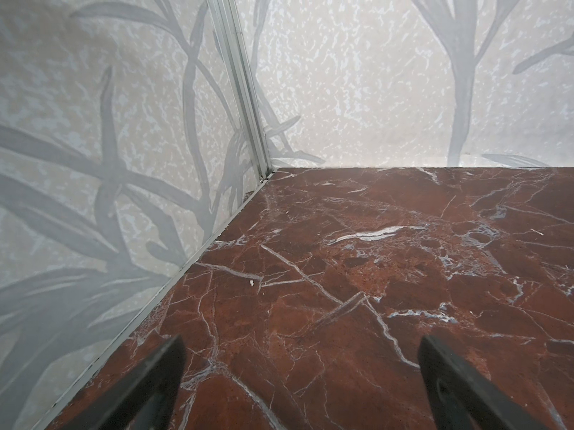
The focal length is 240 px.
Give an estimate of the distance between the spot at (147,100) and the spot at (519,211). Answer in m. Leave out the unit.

0.502

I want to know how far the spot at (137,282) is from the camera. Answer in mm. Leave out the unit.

344

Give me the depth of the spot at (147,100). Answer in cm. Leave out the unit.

34.3

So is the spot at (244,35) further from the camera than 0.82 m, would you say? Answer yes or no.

No

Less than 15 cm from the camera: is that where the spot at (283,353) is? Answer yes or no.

No

